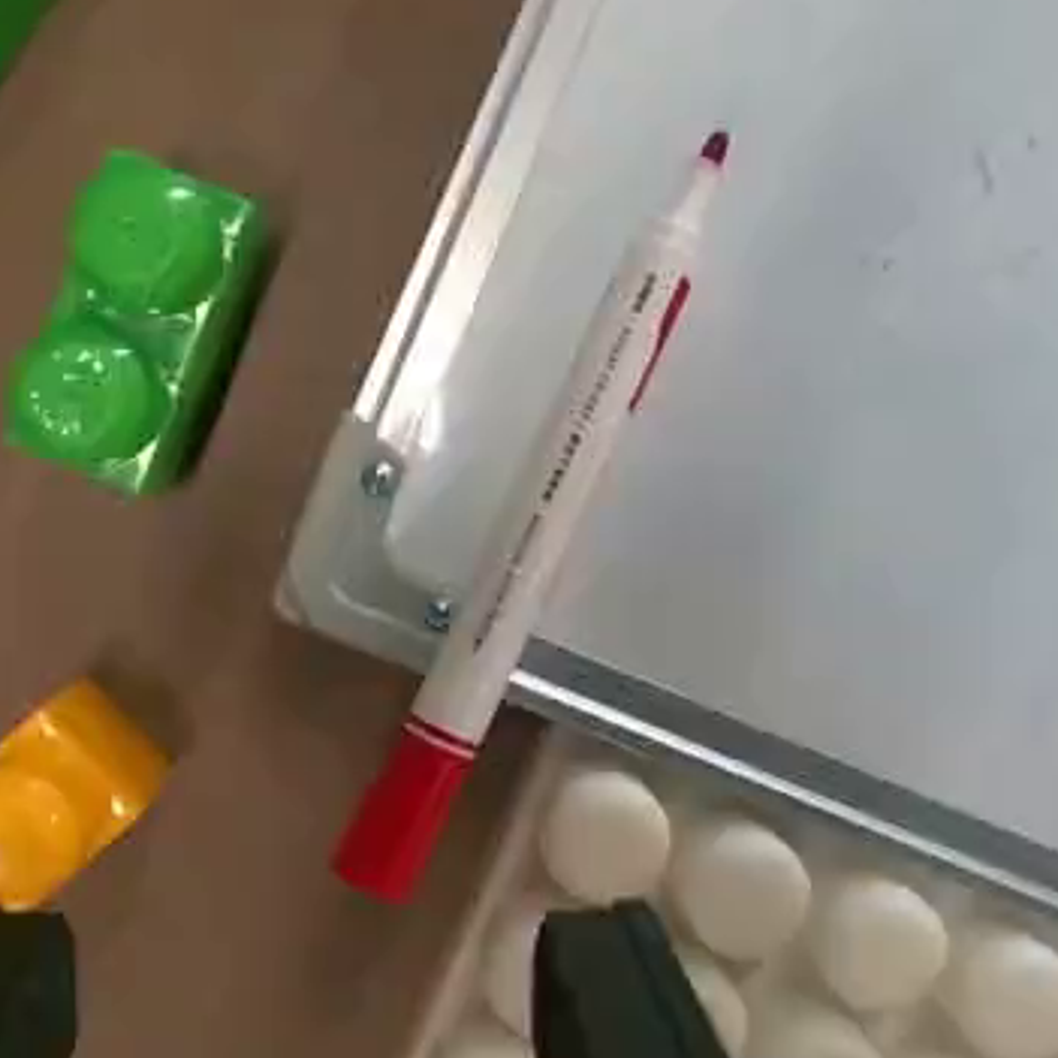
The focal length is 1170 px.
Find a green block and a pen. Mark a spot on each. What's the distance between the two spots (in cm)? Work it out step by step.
Green block: pixel (128, 318), depth ≈ 22.6 cm
Pen: pixel (550, 516), depth ≈ 22.4 cm
Offset in the image plane ≈ 9.0 cm
Depth offset = 22.6 - 22.4 = 0.2 cm
Total distance = sqrt(offset in the image plane^2 + depth offset^2) = sqrt(9.0^2 + 0.2^2) = 9.0 cm
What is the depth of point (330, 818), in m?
0.28
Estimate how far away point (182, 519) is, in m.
0.27
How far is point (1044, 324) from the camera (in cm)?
24.0
